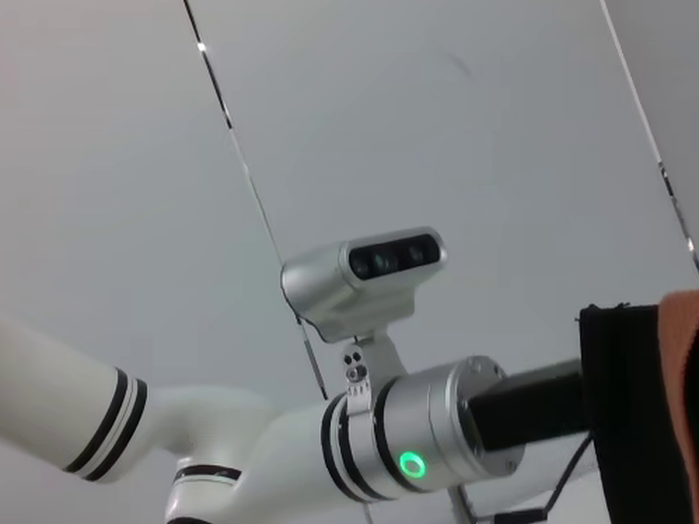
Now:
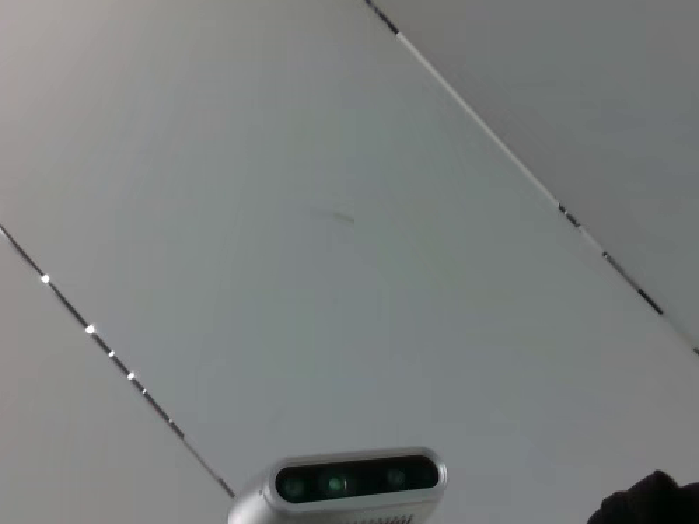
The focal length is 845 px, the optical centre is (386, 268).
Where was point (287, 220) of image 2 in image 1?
[412, 40]
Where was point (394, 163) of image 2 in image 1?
[524, 31]
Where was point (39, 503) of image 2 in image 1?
[112, 186]
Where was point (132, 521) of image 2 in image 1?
[184, 235]
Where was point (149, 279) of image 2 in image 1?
[274, 39]
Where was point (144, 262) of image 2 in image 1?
[276, 23]
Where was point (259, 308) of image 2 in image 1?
[358, 106]
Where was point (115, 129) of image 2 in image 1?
out of view
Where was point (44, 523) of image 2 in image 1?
[110, 204]
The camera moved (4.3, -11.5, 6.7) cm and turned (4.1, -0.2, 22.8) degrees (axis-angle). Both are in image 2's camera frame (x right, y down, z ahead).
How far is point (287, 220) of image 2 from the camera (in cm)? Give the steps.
Match in image 1: (412, 40)
Lens distortion: small
With the camera's turn undone = (412, 40) rotated by (-4.1, 0.2, -22.8) degrees = (337, 109)
Shift in y = 109 - 220 = -111 px
Pixels from centre = 109 - 268 = -159 px
Depth = (focal length * move down - pixels from centre * move ahead) / shift = (845 * (-11.5) - (-159) * 6.7) / (-111) = (-9717.5 - (-1065.3)) / (-111) = -8652.2 / (-111) = 77.9 cm
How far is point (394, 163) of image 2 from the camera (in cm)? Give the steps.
Match in image 1: (524, 31)
Lens distortion: small
With the camera's turn undone = (524, 31) rotated by (-4.1, 0.2, -22.8) degrees = (435, 59)
Shift in y = 59 - 163 = -104 px
Pixels from centre = 59 - 268 = -209 px
Depth = (focal length * move down - pixels from centre * move ahead) / shift = (845 * (-11.5) - (-209) * 6.7) / (-104) = (-9717.5 - (-1400.3)) / (-104) = -8317.2 / (-104) = 80.0 cm
